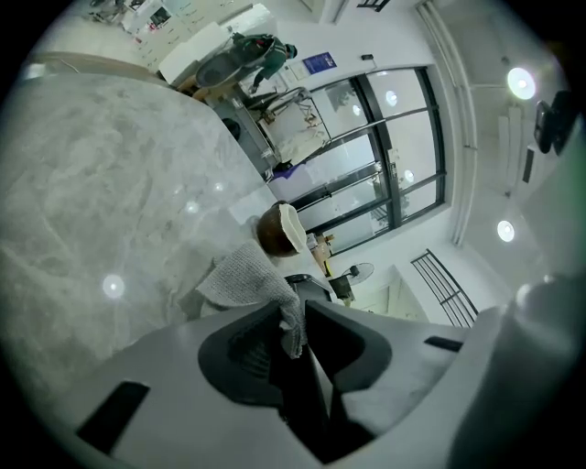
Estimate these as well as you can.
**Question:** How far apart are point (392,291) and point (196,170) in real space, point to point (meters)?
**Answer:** Straight-line distance, point (392,291) to point (196,170): 6.32 m.

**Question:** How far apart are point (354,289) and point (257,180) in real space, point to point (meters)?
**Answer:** Straight-line distance, point (354,289) to point (257,180): 4.65 m.

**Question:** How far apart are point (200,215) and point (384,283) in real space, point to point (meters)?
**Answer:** Straight-line distance, point (200,215) to point (384,283): 5.42 m.

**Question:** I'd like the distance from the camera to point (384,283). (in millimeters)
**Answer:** In camera coordinates, point (384,283) has a depth of 4077 mm.

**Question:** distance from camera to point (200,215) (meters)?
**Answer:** The range from the camera to point (200,215) is 0.14 m.

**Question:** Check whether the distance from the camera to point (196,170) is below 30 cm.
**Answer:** Yes

